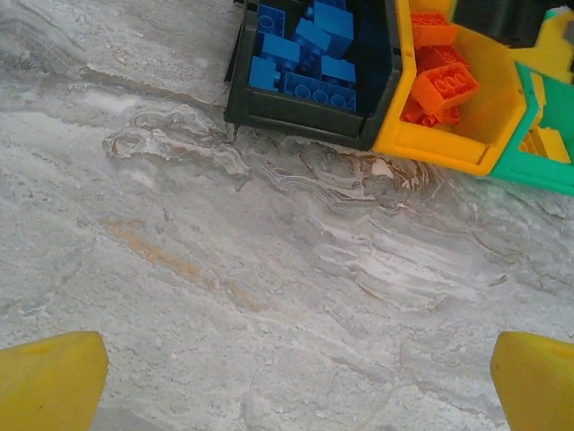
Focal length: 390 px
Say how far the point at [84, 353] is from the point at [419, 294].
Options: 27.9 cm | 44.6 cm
27.9 cm
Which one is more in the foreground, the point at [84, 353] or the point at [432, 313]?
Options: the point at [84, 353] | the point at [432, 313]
the point at [84, 353]
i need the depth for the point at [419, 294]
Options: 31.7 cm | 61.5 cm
31.7 cm
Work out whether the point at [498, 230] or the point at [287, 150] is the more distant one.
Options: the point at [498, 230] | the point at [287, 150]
the point at [498, 230]
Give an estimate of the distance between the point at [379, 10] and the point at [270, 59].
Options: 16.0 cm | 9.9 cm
9.9 cm
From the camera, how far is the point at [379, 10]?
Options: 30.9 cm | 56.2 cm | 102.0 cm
30.9 cm
